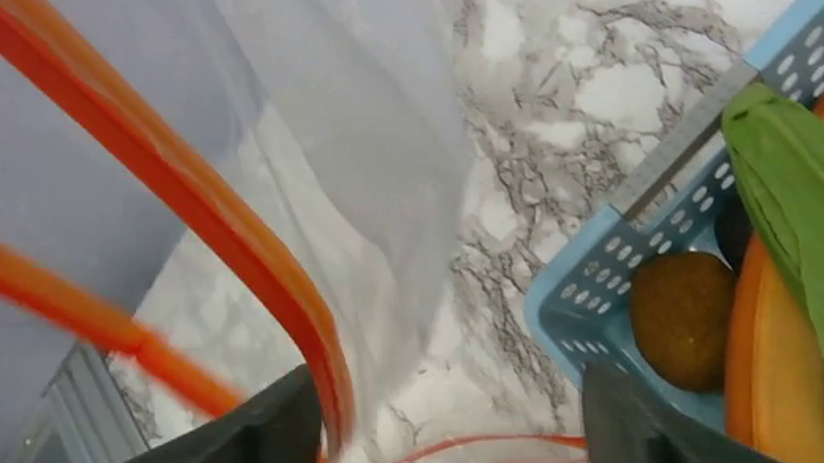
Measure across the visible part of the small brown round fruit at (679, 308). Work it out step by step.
Actual span ≈ 6.4 cm
Endpoints: (670, 382), (687, 250)
Span in the image = sqrt((687 - 670)^2 + (382 - 250)^2) = 133 px
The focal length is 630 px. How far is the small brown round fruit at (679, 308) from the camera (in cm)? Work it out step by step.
Depth = focal length * actual span / span in the image = 630 * 6.4 / 133 = 30.3 cm
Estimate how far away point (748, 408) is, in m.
0.23
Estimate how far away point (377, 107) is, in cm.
45.4
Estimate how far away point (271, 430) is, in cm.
10.8
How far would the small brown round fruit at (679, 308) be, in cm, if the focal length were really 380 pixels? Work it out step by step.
Depth = focal length * actual span / span in the image = 380 * 6.4 / 133 = 18.3 cm
